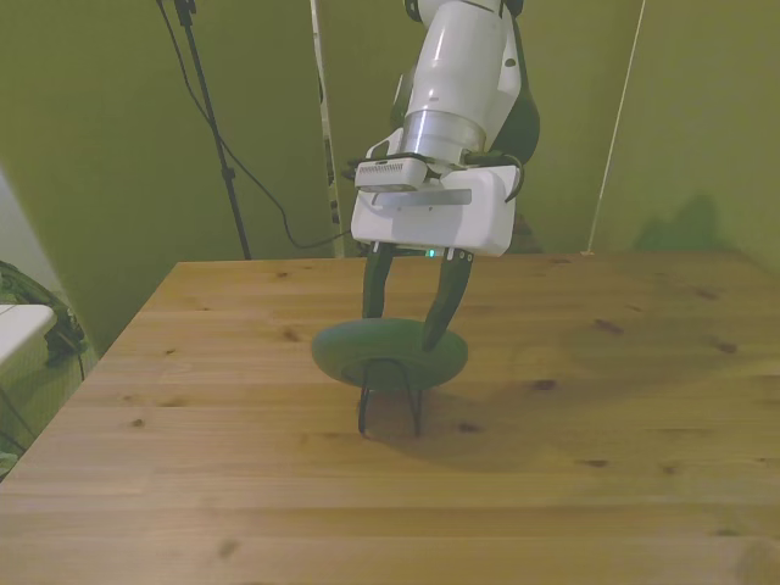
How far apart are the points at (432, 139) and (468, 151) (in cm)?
3.8
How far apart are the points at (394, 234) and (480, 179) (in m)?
0.111
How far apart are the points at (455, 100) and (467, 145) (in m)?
0.044
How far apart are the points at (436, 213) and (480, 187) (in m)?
0.052
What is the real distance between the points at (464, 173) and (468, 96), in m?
0.082
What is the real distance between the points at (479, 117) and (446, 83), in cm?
4.5
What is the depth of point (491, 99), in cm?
48.1
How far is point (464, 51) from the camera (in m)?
0.452
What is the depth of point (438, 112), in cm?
45.1
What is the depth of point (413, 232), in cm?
47.1
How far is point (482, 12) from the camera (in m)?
0.460
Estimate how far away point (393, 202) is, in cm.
50.3
